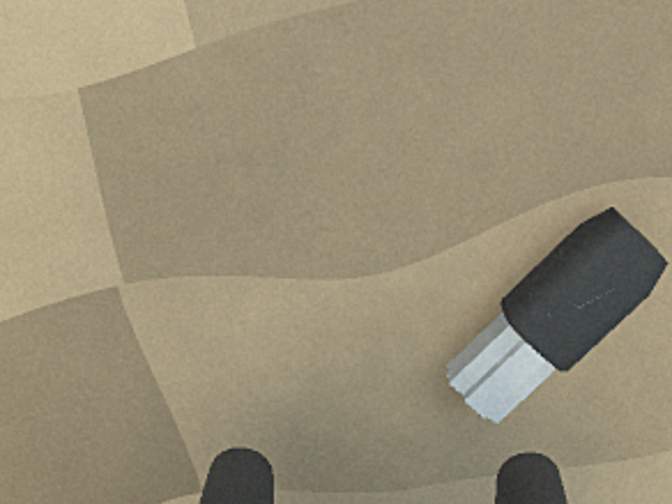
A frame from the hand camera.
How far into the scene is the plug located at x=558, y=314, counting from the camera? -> 17 cm.
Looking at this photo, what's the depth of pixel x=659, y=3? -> 16 cm.
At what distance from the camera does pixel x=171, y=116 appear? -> 17 cm.
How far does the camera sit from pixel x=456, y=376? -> 18 cm.
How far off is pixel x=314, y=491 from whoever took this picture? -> 19 cm.
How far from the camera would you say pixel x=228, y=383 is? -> 19 cm.
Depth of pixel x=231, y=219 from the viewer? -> 18 cm.
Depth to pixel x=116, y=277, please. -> 18 cm.
